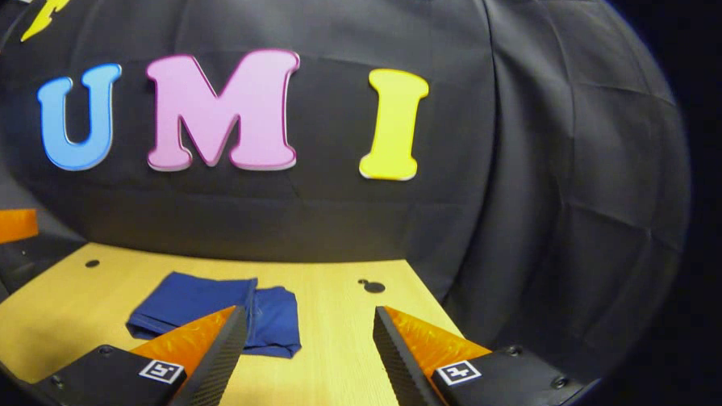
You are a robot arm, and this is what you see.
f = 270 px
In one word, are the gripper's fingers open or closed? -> Open
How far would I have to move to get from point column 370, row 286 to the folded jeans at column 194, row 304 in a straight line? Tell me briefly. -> Approximately 417 mm.
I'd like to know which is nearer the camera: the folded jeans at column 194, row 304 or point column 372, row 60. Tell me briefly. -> That would be the folded jeans at column 194, row 304.
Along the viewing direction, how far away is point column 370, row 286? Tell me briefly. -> About 626 mm.
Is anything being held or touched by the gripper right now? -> No, nothing at all.
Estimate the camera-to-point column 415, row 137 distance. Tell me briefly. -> 652 mm.
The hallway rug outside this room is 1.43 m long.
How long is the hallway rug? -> The hallway rug is 1.43 m long.
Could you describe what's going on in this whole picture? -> A gripper with black and orange fingers reaches over a pale wooden surface where a folded piece of dark blue fabric lies. Behind it hangs a black cloth backdrop decorated with large colourful letters, including a blue U, a pink M and a yellow I. Part of another yellow shape shows at the top left, and an orange object pokes in from the left edge.
